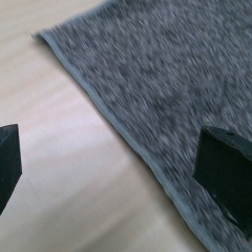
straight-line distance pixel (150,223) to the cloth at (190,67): 13 cm
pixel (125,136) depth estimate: 15 cm
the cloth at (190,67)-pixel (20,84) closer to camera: pixel (20,84)
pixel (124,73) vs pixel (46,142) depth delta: 4 cm
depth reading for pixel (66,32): 19 cm
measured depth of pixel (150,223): 13 cm
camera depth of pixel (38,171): 13 cm
